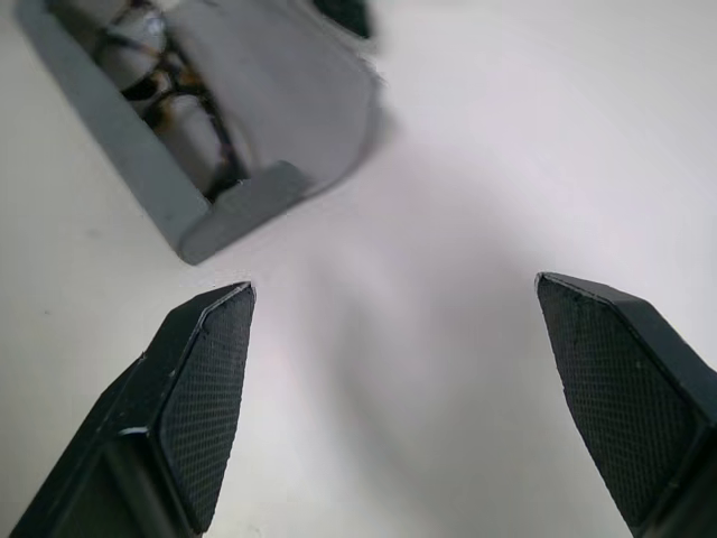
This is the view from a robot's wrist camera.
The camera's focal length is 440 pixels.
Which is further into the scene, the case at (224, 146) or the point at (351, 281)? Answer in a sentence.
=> The case at (224, 146) is more distant.
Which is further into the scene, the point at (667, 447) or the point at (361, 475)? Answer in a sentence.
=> The point at (361, 475) is more distant.
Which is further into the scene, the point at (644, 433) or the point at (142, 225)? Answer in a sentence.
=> The point at (142, 225) is more distant.
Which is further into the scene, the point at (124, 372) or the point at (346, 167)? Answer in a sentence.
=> The point at (346, 167) is more distant.
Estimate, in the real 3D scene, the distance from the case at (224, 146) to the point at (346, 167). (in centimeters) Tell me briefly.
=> Roughly 6.0cm in a straight line.
